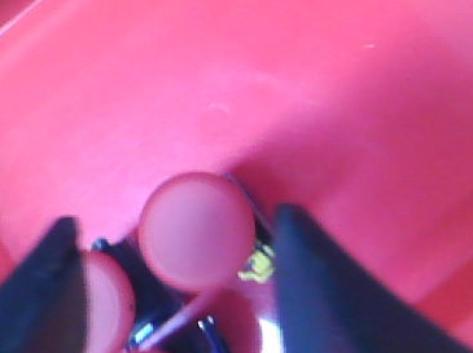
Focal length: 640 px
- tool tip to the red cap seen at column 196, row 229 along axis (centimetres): 8
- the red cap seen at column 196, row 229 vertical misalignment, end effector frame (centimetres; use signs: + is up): -4
